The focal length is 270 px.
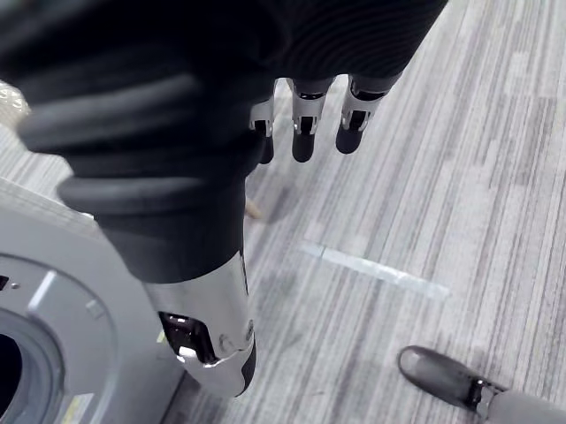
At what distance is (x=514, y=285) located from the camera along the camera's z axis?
47.9 centimetres

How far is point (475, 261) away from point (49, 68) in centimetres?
64.2

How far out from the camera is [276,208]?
72.0 cm

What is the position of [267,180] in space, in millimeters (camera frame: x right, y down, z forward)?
(-21, -119, 769)

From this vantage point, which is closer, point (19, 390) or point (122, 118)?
point (122, 118)

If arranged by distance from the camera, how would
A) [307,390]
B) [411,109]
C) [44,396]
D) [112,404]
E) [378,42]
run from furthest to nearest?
1. [411,109]
2. [307,390]
3. [112,404]
4. [44,396]
5. [378,42]

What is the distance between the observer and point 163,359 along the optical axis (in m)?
0.54

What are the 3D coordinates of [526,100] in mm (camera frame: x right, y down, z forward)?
(572, -277, 600)

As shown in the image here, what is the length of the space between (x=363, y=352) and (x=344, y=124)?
492mm

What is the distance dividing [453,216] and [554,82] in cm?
40.5

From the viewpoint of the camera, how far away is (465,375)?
16.99 inches

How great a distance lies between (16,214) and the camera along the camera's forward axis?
0.30 metres

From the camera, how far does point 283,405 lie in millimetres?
531

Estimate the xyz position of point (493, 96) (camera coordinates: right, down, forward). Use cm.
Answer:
(51.7, -29.8, 63.1)

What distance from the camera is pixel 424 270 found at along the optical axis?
1.772ft

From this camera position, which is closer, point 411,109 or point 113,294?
point 113,294

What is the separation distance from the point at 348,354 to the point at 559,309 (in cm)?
36.6

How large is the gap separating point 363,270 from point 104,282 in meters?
0.48

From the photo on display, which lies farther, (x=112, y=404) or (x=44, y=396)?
(x=112, y=404)

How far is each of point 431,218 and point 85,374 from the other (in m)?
0.69

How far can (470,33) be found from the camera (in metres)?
0.72

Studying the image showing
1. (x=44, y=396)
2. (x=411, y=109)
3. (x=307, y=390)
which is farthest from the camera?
(x=411, y=109)

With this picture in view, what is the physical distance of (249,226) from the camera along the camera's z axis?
0.73 meters
